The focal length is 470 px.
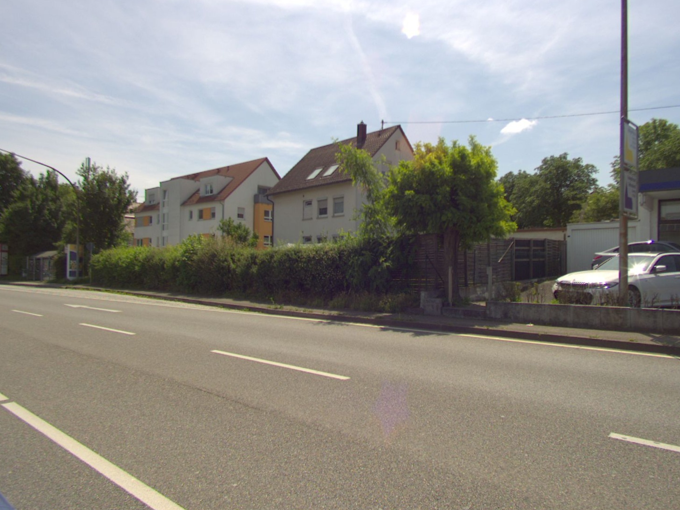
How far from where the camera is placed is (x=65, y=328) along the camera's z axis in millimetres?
11434

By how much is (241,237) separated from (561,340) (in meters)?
32.6

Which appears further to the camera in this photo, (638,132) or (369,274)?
(369,274)

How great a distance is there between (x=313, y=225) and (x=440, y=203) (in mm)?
26219

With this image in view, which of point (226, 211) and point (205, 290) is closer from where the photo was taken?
point (205, 290)

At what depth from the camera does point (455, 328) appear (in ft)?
30.7

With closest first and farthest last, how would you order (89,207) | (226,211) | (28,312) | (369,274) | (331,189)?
(369,274)
(28,312)
(331,189)
(89,207)
(226,211)

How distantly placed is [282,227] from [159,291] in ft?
54.1

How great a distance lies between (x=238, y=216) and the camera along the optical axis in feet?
170

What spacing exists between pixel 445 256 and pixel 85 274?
38305 mm

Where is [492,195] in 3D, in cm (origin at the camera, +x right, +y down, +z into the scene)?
(390, -145, 1179)

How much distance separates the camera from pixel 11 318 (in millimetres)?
14003

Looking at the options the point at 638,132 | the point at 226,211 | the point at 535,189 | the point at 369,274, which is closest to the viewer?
the point at 638,132

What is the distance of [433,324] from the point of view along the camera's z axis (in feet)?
32.1

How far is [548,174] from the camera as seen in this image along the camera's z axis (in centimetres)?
4271

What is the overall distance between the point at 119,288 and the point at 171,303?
38.9 feet

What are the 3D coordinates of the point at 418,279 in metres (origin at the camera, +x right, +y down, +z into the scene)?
(2.18, 0.66, 12.88)

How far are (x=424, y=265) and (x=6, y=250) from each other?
5171 cm

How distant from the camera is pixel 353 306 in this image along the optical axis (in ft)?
42.4

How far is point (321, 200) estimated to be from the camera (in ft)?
119

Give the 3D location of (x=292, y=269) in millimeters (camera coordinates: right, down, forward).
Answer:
(-1522, 463, 15176)

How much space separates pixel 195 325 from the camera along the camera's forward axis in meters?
11.3
